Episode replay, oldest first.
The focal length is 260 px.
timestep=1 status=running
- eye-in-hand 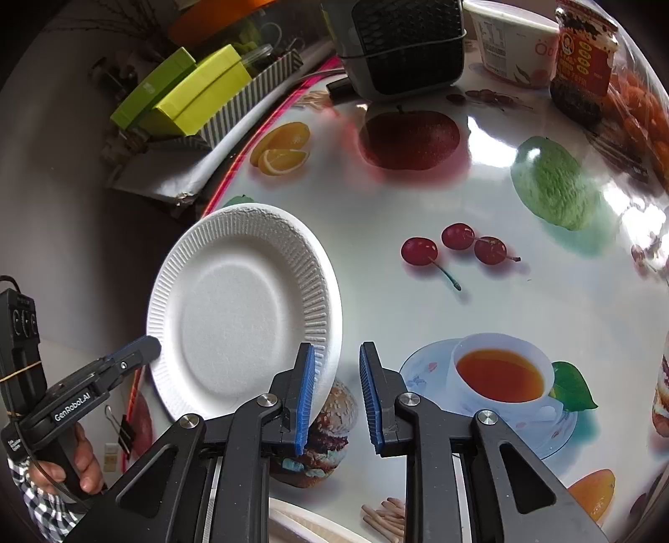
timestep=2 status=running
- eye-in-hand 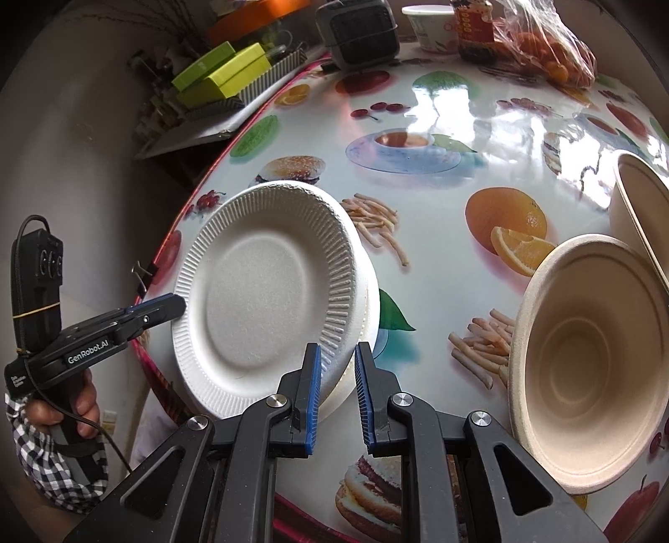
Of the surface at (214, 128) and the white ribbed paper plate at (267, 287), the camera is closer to the white ribbed paper plate at (267, 287).
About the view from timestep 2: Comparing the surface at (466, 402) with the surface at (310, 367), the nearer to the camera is the surface at (310, 367).
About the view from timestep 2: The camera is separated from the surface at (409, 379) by 0.138 meters.
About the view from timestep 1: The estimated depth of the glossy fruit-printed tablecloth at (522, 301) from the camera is 0.110 meters.
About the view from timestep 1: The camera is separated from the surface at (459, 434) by 0.063 meters.
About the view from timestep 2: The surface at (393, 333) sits 0.151 meters from the camera.
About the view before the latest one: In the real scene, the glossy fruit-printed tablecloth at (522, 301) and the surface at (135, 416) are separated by 0.345 meters, point to point.
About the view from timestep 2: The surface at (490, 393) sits 0.116 meters from the camera.
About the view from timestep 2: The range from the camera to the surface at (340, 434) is 0.138 meters.
